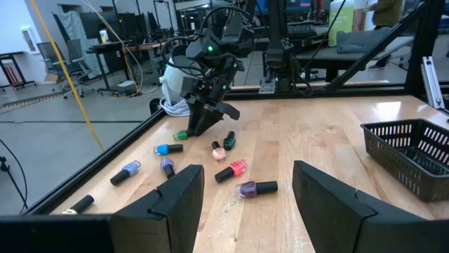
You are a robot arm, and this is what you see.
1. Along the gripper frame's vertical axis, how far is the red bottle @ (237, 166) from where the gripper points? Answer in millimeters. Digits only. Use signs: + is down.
141
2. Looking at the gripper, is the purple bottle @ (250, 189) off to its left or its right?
right
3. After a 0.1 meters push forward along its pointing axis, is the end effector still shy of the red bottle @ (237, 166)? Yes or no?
yes
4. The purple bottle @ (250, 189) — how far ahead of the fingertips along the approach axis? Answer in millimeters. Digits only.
194
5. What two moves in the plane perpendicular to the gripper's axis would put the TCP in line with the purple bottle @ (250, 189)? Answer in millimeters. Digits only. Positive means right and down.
[25, 146]
